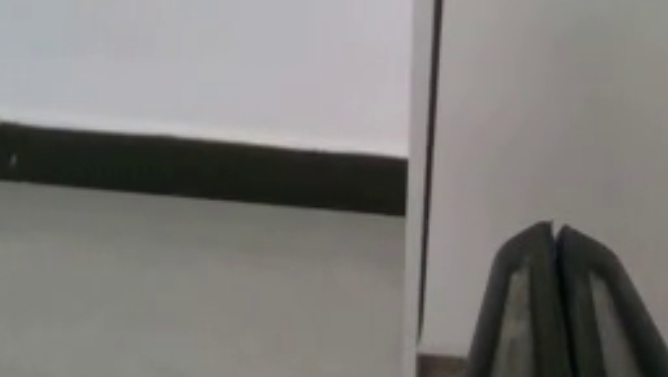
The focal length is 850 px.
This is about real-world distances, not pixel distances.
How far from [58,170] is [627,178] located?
0.525 meters

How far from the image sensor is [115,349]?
671 millimetres

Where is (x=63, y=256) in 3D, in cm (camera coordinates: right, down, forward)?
(-21.5, 5.8, 73.3)

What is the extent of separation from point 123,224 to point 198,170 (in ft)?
0.257

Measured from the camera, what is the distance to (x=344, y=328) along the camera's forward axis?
67.5 cm

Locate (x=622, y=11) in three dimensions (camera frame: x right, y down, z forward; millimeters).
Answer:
(119, -73, 343)

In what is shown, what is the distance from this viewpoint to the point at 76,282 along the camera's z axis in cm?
71.6

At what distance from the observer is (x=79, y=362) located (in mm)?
666

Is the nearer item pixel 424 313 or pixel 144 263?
pixel 424 313

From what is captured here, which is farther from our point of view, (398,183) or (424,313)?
(398,183)

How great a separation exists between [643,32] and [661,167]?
7.6 cm

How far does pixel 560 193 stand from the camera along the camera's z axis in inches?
16.23

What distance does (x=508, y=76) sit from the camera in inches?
14.64

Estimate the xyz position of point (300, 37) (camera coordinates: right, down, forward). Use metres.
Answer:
(-0.022, -0.111, 0.663)

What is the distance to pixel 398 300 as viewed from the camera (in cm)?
69.0

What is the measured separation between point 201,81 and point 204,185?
99 millimetres

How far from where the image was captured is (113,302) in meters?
0.702

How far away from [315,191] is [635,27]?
1.405 ft

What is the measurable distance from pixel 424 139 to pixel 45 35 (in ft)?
1.327

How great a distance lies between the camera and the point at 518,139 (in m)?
0.394
